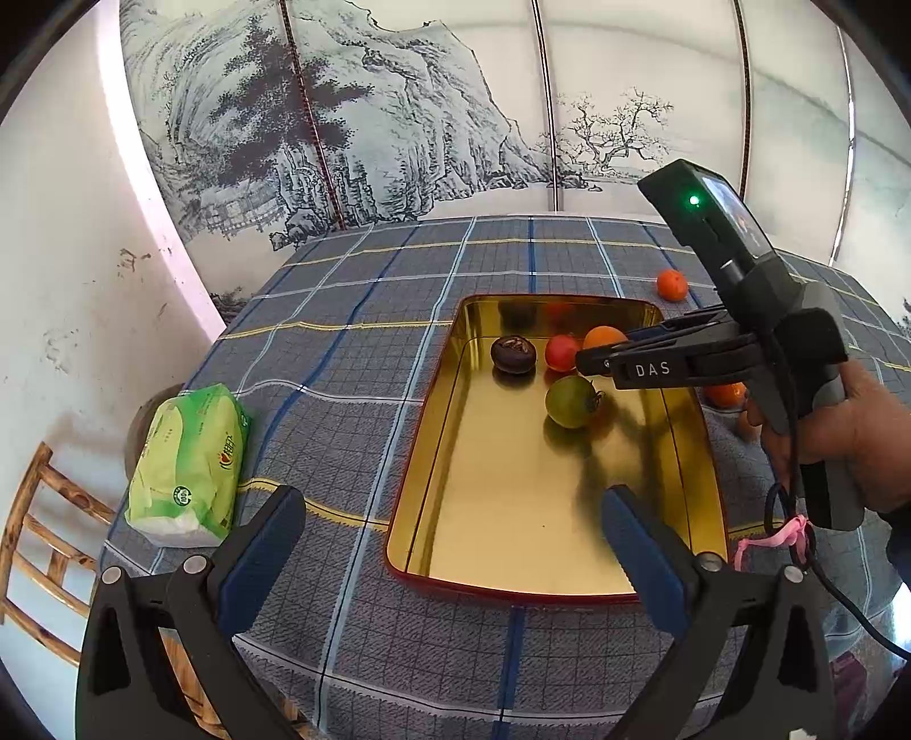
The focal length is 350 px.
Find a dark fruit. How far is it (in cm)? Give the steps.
Location: (513, 356)
Edge pixels: (491, 355), (536, 355)
Apparent span = 536 - 491 = 45 px
Actual span ~ 3.7 cm
Distance = focal length * actual span / apparent span = 350 * 3.7 / 45 = 28.8 cm
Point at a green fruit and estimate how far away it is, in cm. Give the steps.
Location: (570, 402)
Edge pixels: (553, 421), (589, 381)
Apparent span = sqrt((589 - 553)**2 + (421 - 381)**2) = 54 px
Actual span ~ 3.7 cm
Distance = focal length * actual span / apparent span = 350 * 3.7 / 54 = 24.0 cm
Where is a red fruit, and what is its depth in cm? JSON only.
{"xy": [561, 350], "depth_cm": 27.0}
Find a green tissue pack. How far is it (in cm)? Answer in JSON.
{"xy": [181, 494], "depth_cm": 19.5}
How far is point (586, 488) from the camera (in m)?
0.21
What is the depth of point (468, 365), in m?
0.31
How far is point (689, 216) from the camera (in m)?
0.11
